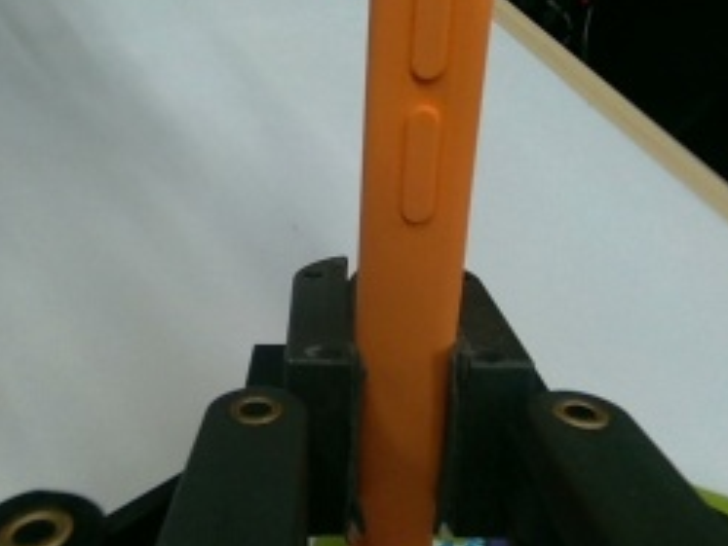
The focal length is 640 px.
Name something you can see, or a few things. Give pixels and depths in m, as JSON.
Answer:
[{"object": "orange phone case", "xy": [419, 173], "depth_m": 0.071}]

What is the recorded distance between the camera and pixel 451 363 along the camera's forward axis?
0.079 metres

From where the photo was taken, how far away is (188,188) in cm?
21.5

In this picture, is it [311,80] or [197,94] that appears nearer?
[197,94]

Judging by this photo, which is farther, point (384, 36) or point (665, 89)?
point (665, 89)

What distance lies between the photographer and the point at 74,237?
184mm

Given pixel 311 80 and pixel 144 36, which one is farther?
pixel 311 80

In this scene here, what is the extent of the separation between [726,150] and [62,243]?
150.0 centimetres

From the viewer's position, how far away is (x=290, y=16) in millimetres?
313

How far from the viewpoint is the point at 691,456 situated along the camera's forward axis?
0.236 meters

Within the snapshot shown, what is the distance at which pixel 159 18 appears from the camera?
0.267 metres

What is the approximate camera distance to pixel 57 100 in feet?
0.706

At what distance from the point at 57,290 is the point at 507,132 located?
0.767 feet

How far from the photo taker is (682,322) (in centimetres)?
28.5

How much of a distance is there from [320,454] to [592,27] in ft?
5.295

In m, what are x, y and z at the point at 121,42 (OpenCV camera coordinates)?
(-0.098, -0.093, 0.248)

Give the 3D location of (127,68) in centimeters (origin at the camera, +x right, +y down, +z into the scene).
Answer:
(-9.2, -8.0, 24.0)

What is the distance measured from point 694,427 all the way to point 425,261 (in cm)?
21.5
